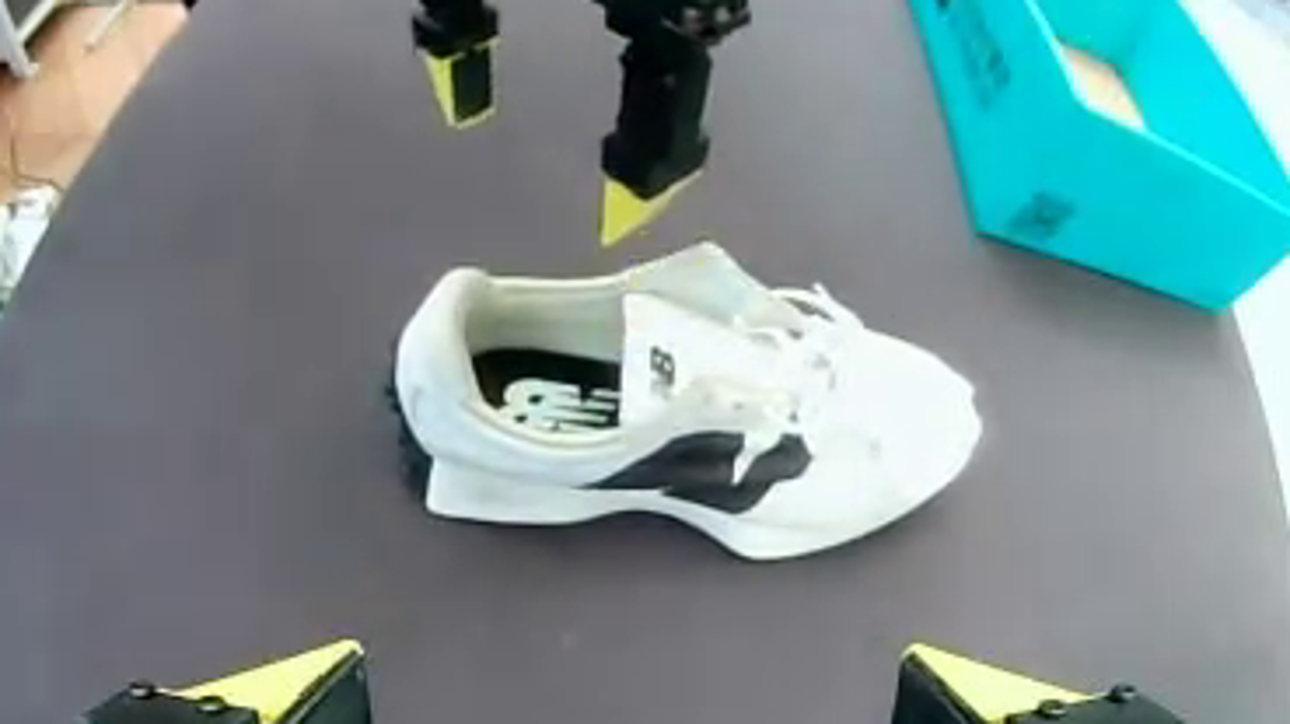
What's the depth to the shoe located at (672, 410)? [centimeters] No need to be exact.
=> 28
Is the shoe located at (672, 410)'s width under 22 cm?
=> yep
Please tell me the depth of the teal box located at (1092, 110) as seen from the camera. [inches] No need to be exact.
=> 15
